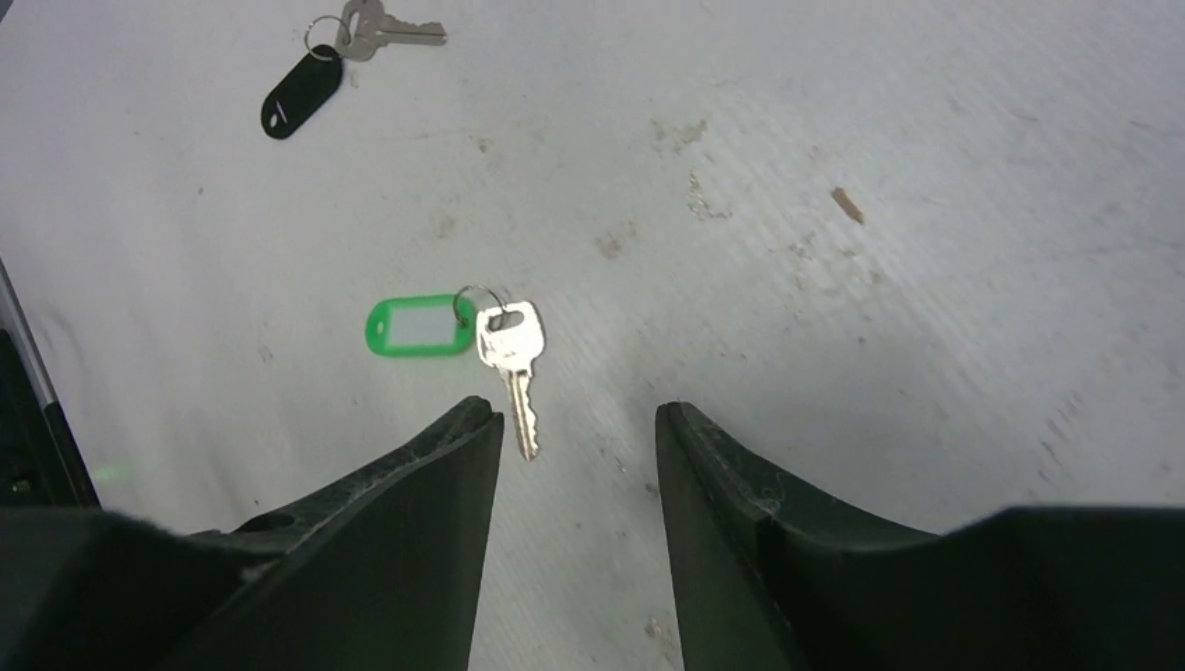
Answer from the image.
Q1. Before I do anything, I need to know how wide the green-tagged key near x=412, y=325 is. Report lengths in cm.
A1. About 2.2 centimetres.

